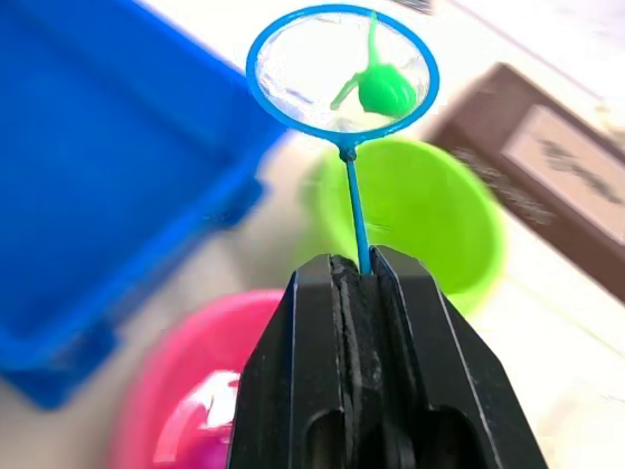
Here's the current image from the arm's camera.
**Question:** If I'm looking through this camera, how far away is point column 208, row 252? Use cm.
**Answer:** 27.4 centimeters

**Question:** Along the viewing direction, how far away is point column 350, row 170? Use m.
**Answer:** 0.156 meters

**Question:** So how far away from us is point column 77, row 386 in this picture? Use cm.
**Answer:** 21.2 centimeters

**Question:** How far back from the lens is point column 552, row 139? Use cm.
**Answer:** 40.7 centimeters

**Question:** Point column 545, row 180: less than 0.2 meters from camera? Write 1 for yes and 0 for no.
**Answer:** 0

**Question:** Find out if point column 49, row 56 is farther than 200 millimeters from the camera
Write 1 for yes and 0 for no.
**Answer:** 1

